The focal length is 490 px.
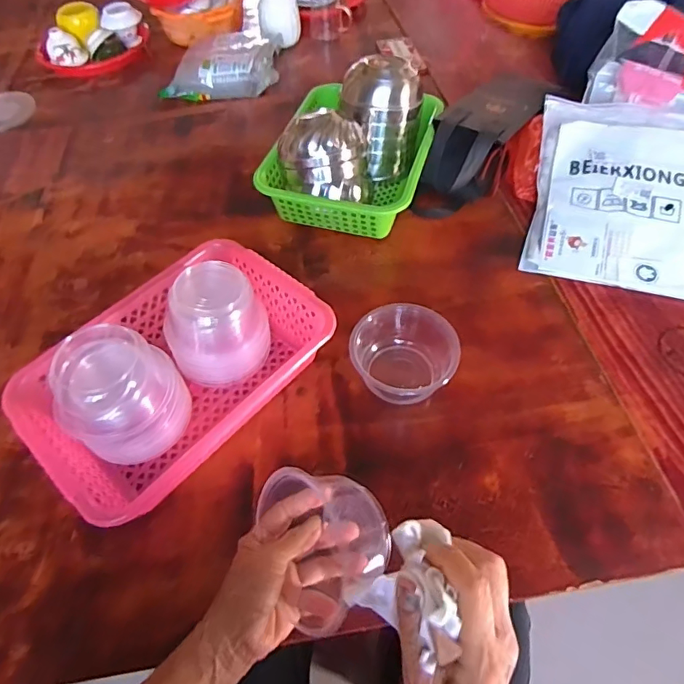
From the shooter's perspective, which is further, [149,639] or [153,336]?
[153,336]

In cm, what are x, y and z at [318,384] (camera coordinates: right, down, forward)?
(-2.8, 5.0, 57.6)

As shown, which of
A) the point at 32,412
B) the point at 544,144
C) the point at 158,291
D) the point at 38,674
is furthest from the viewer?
the point at 544,144

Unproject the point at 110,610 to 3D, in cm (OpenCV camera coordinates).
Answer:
(-21.5, 24.8, 45.6)

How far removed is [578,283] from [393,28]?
88.5cm

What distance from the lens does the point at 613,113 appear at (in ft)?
2.428

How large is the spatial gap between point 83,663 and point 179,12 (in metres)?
1.225

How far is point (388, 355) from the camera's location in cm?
58.8

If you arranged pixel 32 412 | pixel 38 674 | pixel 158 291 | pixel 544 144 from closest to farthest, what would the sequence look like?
1. pixel 38 674
2. pixel 32 412
3. pixel 158 291
4. pixel 544 144

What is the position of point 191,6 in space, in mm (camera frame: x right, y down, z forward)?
(-341, -760, 1080)

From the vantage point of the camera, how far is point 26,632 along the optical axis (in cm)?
44.7

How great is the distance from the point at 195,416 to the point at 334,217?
32.5 centimetres

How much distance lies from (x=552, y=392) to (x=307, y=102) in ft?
1.922

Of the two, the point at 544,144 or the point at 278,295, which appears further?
the point at 544,144

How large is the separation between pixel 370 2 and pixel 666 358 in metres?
1.159

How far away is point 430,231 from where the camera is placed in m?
0.712

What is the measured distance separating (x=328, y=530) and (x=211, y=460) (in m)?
0.154

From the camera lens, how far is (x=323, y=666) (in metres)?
0.868

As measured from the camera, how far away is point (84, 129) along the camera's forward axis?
921 millimetres

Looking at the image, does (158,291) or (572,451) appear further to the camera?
(158,291)

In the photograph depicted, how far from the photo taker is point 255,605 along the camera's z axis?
0.371 metres

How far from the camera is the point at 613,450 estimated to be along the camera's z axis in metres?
0.522

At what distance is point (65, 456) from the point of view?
47.0 cm
